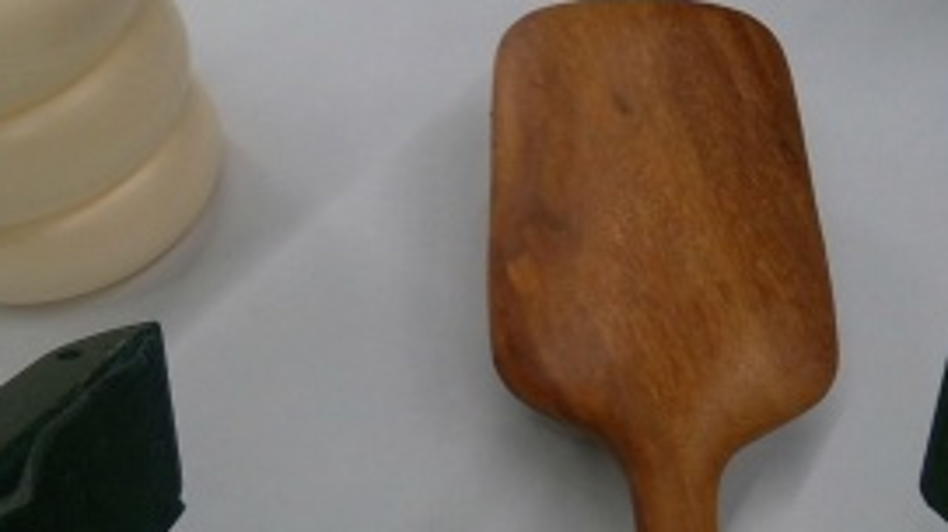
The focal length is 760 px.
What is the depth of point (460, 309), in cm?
22.6
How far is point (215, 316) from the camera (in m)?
0.226
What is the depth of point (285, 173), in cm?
25.8
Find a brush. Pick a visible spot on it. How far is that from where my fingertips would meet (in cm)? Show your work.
Where the fingertips would meet: pixel (537, 350), depth ≈ 11.2 cm
Brush: pixel (655, 250), depth ≈ 18.4 cm
Forward = object depth - fingertip depth = 18.4 - 11.2 = 7.2 cm
Right of the fingertips ≈ 3.5 cm
Down from the fingertips ≈ -2.3 cm
Straight-line distance = √(forward² + right² + down²) = √(7.2² + 3.5² + (-2.3)²) = 8.3 cm
